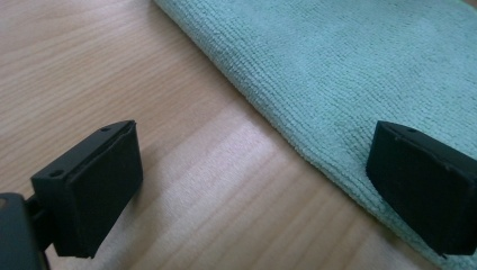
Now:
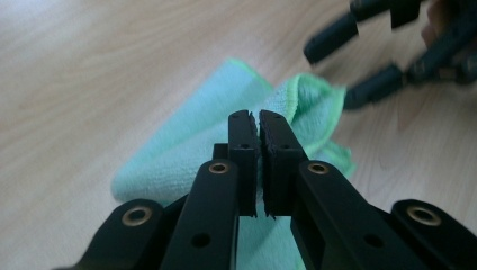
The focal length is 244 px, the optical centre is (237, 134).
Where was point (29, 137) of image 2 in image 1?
[100, 24]
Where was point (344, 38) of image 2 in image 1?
moved
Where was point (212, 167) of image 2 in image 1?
on the gripper
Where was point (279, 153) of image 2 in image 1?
moved
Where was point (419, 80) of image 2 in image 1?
moved
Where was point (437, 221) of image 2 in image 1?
on the gripper
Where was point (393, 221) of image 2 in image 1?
on the gripper
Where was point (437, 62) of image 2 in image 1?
moved
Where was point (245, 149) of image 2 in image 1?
moved
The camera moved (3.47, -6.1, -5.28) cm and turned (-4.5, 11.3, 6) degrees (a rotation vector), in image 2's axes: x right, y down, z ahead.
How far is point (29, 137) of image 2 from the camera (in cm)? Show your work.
Match in image 1: (100, 24)
Lens distortion: small
Corrected for the turn = (100, 24) rotated by (4.5, -11.3, -6) degrees = (5, 1)
Disparity in y = 1 - 137 = -136 px
Pixels from centre = 1 - 134 = -133 px
Depth = (focal length · move down - pixels from centre · move ahead) / disparity = (244 · (-6.1) - (-133) · (-5.28)) / (-136) = (-1488.4 - 702.24) / (-136) = -2190.64 / (-136) = 16.1 cm
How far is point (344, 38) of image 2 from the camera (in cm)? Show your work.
Match in image 1: it moved, so can't triangulate
Depth by eye ≈ 17.6 cm
